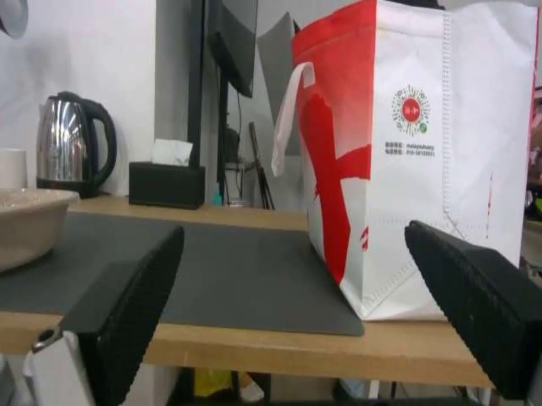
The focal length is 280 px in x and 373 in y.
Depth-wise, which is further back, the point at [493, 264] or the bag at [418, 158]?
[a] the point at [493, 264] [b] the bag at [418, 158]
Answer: b
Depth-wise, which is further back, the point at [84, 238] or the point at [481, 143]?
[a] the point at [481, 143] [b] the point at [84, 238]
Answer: b
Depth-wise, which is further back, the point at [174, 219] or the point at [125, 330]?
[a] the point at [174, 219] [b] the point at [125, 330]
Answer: a
